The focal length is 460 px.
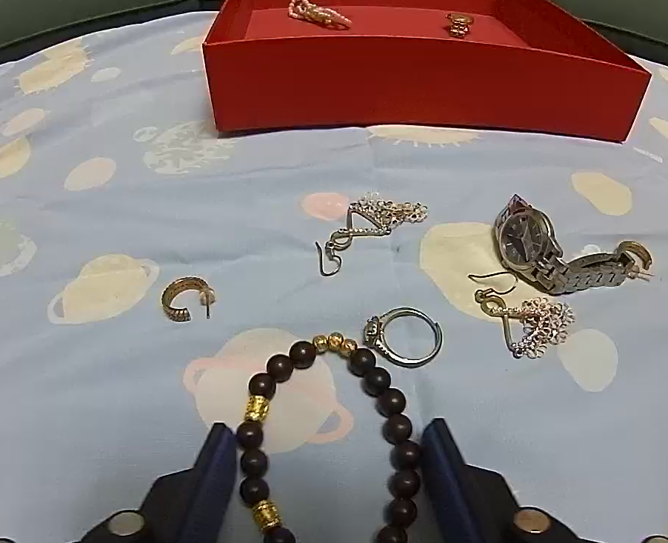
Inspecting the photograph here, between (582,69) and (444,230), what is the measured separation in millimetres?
128

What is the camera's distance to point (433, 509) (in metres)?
0.107

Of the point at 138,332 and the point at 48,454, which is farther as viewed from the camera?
the point at 138,332

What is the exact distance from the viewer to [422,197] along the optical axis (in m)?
0.190

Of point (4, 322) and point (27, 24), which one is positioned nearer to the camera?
point (4, 322)

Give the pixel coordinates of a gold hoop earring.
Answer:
[182,300]

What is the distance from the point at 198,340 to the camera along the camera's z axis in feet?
0.470

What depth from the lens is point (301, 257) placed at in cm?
16.7

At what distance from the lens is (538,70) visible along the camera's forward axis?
7.92 inches

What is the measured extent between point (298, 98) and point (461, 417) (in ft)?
0.532

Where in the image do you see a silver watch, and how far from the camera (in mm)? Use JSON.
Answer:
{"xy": [541, 254], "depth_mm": 156}

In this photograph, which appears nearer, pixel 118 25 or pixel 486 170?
pixel 486 170

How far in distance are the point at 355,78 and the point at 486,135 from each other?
0.075 m

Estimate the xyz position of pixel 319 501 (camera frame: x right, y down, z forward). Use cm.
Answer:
(-0.4, 6.0, 10.9)

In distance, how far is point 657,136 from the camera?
248 mm

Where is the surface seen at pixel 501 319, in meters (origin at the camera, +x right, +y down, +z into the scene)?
(0.057, 0.016, 0.148)

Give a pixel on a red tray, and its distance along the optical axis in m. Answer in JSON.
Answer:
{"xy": [426, 80], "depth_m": 0.207}

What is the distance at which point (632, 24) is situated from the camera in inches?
29.09

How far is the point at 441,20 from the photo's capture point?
14.27 inches

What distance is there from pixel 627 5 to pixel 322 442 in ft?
3.616

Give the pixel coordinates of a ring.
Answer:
(404, 337)

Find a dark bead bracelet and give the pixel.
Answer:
(330,461)
